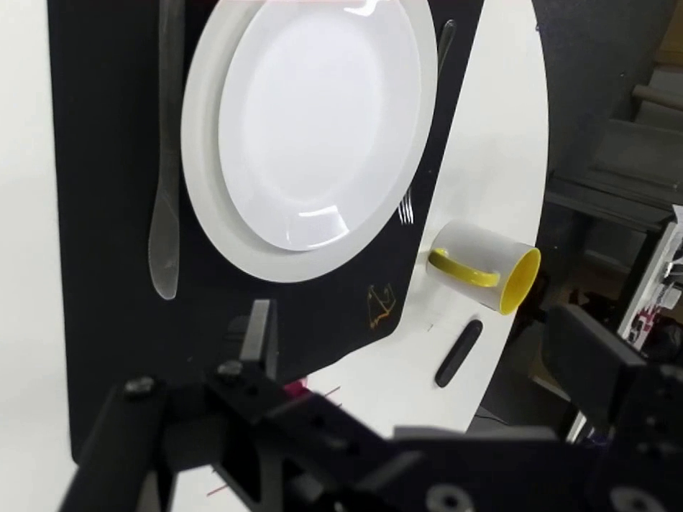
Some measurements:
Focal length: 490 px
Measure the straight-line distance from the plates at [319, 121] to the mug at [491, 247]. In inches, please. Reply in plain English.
From the plates at [319, 121] to the mug at [491, 247] it is 10.8 in.
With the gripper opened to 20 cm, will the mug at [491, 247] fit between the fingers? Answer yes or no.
Yes.
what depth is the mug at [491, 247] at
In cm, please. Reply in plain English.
Measured from the camera, the mug at [491, 247] is 54.1 cm away.
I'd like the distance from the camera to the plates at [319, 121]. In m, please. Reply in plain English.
From the lens, the plates at [319, 121] is about 0.364 m away.
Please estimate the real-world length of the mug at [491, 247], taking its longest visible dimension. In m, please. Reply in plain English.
Taking its longest dimension, the mug at [491, 247] measures about 0.126 m.
